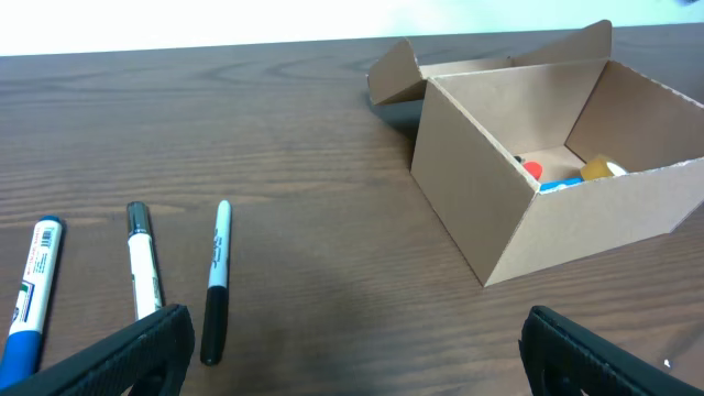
- Treating the image as a 2D array with row 0 at the bottom, is the white marker at [145, 278] in a lower-numbered row than the blue-capped marker at [20, 356]?
- No.
- In a horizontally flipped copy of this image, which side of the blue-capped marker at [20, 356] would the white marker at [145, 278] be on, right or left?
- Left.
- Working leftmost-first in the camera view, which should be grasped before the other, the blue-capped marker at [20, 356] or the white marker at [145, 278]?
- The blue-capped marker.
